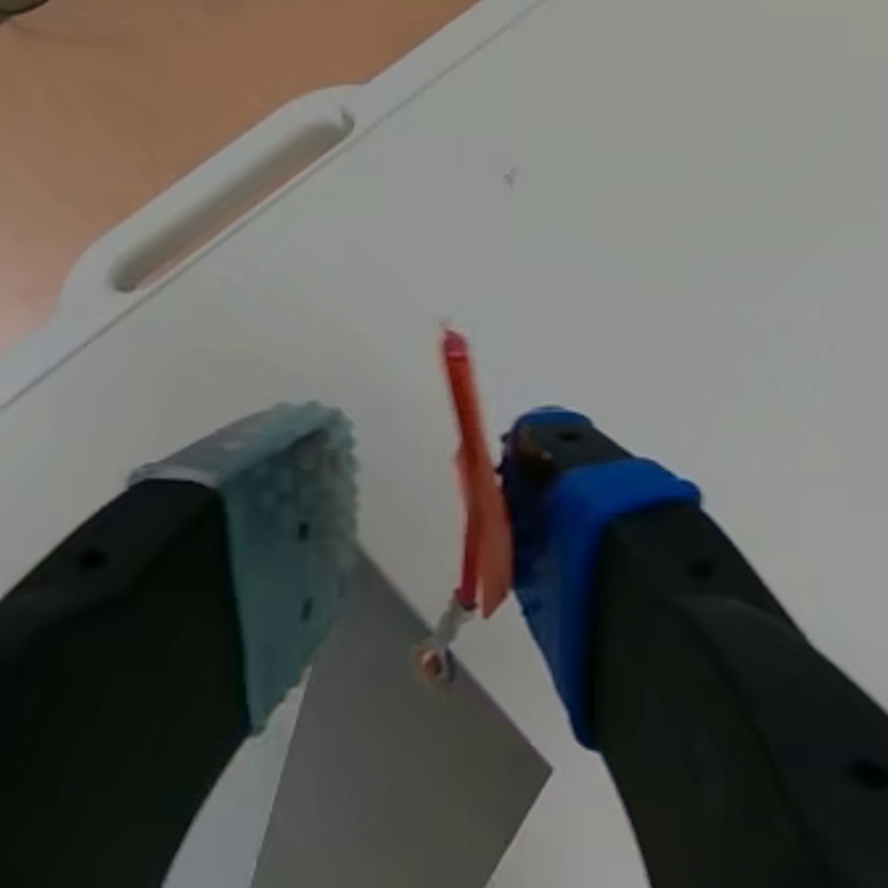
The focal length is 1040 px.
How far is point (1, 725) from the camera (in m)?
0.071
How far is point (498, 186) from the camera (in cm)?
35.7
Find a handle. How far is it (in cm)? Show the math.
Position in the image: (278, 151)
Endpoints: (65, 305), (356, 94)
Apparent size = √((356 - 65)² + (305 - 94)²) = 359 px
Physical size ≈ 12.9 cm
Distance = focal length × physical size / apparent size = 1040 × 12.9 / 359 = 37.4 cm
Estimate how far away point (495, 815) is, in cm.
14.7
